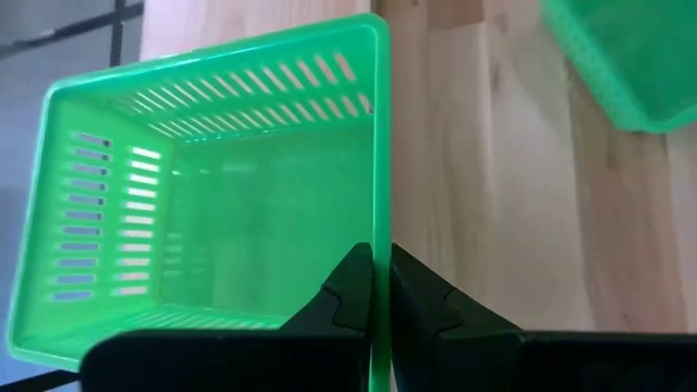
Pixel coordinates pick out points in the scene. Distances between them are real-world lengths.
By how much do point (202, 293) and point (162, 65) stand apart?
0.412ft

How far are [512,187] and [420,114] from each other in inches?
3.02

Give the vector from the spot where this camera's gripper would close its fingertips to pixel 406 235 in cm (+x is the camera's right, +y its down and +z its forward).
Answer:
(2.7, 0.6, 12.8)

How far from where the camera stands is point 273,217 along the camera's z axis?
0.195 metres

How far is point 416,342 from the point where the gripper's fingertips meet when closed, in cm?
4.1

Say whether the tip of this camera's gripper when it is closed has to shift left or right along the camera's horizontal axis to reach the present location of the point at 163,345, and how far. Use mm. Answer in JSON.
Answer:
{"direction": "left", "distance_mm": 28}

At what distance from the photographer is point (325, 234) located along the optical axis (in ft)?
0.600

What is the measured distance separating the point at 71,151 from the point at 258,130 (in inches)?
3.62

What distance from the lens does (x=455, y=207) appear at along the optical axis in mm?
228

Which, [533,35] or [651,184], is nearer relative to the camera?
[651,184]

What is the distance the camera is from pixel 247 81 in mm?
154

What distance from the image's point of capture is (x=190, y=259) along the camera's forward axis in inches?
8.27

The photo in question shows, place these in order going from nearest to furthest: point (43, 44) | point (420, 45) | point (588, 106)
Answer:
1. point (588, 106)
2. point (420, 45)
3. point (43, 44)

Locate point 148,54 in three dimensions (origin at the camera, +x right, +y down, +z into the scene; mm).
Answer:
(-162, -116, 280)

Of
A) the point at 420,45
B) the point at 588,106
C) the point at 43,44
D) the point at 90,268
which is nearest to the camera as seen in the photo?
the point at 90,268

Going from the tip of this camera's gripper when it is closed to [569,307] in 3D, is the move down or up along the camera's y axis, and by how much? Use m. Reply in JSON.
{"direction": "down", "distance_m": 0.043}

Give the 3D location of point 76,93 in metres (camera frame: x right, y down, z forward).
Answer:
(-0.134, -0.052, 0.170)

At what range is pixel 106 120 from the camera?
18.7 cm

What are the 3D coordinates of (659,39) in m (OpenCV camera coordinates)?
(0.169, -0.087, 0.192)

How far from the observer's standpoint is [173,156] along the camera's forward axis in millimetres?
223

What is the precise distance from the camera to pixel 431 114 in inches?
9.42

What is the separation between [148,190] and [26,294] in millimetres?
76

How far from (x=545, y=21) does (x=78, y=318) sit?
31.4cm

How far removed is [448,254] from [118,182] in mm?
200

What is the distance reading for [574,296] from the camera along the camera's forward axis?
0.653 ft
